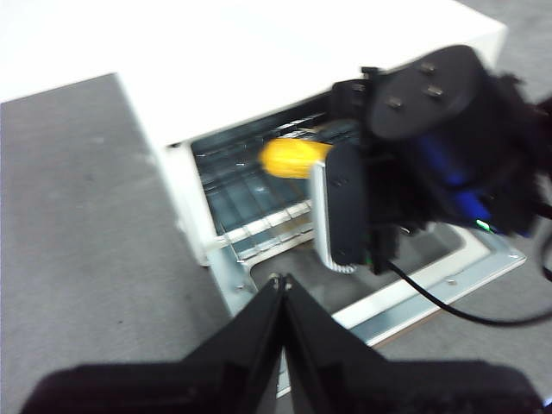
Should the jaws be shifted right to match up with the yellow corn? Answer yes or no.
yes
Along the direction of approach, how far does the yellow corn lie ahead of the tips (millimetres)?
It's 285 mm.
